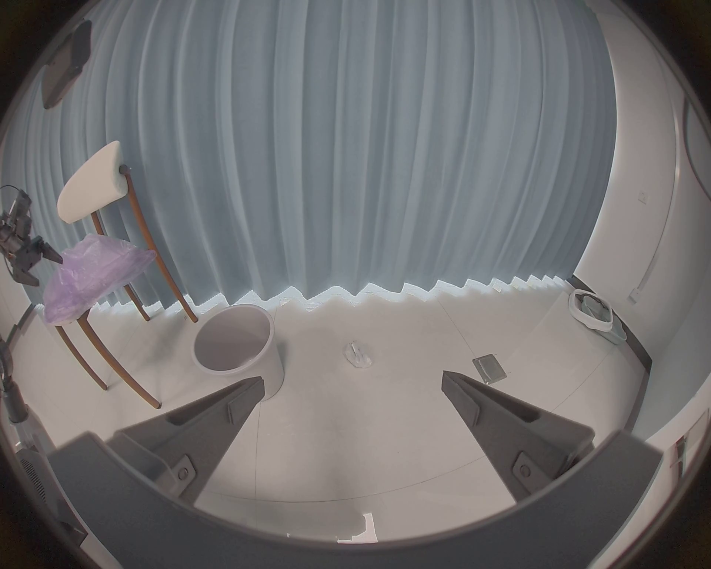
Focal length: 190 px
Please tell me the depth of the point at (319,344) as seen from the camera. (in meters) 0.676 meters
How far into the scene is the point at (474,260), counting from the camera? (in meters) 0.825 meters
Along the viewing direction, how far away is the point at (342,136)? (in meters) 0.538 meters
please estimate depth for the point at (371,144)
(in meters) 0.514 meters
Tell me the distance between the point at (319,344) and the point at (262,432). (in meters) 0.347 meters
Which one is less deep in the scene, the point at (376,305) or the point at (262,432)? the point at (262,432)
